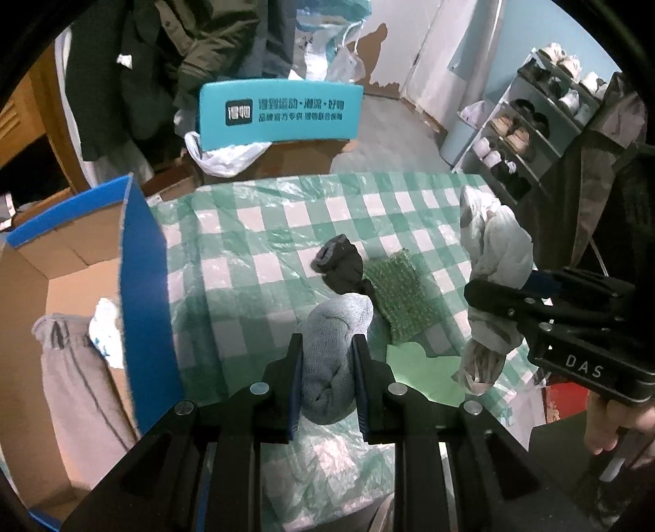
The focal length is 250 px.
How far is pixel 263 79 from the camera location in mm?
345

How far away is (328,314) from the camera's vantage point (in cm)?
11.2

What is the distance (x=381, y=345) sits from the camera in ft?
0.885

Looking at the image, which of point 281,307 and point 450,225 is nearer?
point 281,307

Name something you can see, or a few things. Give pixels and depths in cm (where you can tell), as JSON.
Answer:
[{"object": "rolled pale blue-grey sock", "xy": [333, 327], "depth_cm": 10.9}, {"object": "shoe rack", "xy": [532, 135]}, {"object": "checked tablecloth", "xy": [254, 228], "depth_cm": 28.6}, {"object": "dark grey sock", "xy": [342, 266], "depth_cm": 26.3}]

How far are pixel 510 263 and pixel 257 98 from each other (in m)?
0.469

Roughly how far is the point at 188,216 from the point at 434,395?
0.356 metres

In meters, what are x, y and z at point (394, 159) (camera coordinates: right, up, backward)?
(0.327, 0.556, -1.076)

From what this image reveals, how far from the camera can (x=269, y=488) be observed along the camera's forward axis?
15.9 cm

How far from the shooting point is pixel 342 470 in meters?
0.186

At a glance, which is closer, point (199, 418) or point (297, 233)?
point (199, 418)

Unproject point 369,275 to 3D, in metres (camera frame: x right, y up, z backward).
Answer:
(0.051, 0.000, -0.294)

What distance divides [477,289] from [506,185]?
3.734 feet

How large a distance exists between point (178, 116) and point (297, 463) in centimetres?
66.9

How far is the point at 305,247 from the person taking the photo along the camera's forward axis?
0.980ft

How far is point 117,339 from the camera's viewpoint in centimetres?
15.8

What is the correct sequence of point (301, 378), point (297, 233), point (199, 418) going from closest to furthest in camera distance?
point (199, 418) → point (301, 378) → point (297, 233)

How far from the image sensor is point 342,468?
187 mm
